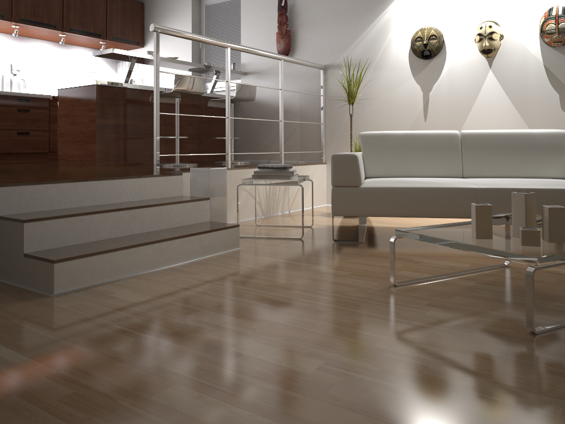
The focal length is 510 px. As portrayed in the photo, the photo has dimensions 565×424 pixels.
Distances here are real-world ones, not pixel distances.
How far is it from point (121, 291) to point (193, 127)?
3517 mm

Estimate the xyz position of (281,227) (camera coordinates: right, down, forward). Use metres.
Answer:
(-0.01, 0.11, 4.04)

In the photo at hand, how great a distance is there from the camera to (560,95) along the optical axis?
4.06 m

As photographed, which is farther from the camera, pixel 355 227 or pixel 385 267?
pixel 355 227

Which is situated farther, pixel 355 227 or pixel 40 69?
pixel 40 69

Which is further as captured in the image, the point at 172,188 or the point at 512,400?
the point at 172,188

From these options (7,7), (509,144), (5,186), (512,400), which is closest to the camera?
(512,400)

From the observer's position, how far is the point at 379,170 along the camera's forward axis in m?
3.75

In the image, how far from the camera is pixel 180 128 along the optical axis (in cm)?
540

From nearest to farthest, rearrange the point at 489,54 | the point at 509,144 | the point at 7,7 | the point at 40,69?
the point at 509,144
the point at 489,54
the point at 7,7
the point at 40,69

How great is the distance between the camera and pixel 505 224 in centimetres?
242

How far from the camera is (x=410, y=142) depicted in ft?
12.2

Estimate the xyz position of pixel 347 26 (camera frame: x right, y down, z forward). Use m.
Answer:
(0.67, -1.91, 5.09)

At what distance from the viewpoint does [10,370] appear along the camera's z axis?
1.52m

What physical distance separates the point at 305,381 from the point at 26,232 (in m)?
1.57

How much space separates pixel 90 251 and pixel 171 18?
16.6ft

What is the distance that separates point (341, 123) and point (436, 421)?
14.0 feet

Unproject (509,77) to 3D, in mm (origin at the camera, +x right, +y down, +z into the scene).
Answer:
(1952, -1142, 4266)

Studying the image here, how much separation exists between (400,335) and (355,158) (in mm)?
1582

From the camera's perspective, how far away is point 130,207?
281 cm

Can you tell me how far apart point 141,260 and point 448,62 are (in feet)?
11.1

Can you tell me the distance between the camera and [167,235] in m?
2.81

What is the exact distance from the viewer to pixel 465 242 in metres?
2.02
